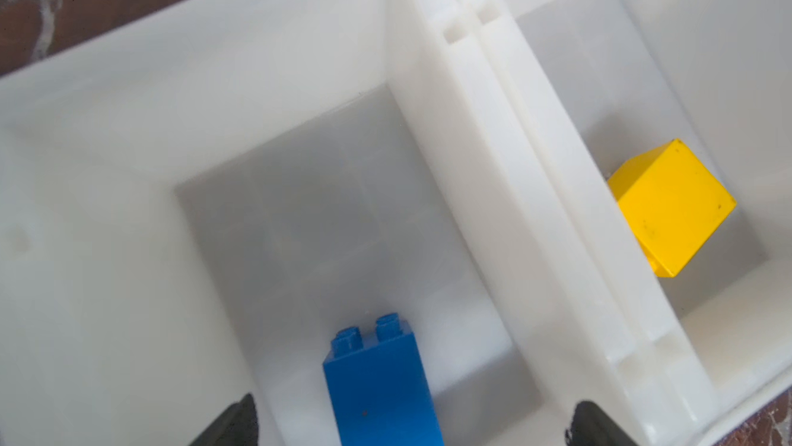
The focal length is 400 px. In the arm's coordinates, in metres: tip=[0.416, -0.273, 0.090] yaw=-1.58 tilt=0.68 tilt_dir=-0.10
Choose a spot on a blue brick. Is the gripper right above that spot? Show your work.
Blue brick: pixel (379, 415)
Spot straight below the gripper: (403, 386)
Offset right in the picture ≈ -0.007 m
Offset up in the picture ≈ -0.008 m
Picture right, in the arm's axes = (cos(yaw), sin(yaw)) = (cos(-1.58), sin(-1.58)) = (-0.009, -1.000)
Picture up, in the arm's axes = (-sin(yaw), cos(yaw)) = (1.000, -0.009)
Move = offset right × picture right + offset up × picture up = -0.007 × (-0.009, -1.000) + (-0.008) × (1.000, -0.009) = (-0.008, 0.007) m
Goal = tip + move = (0.416, -0.273) + (-0.008, 0.007) = (0.408, -0.266) m
Length of the move = √((-0.008)² + 0.007²) = 0.011 m
Lined up (within 0.02 m)? 0.011 < 0.02, so yes
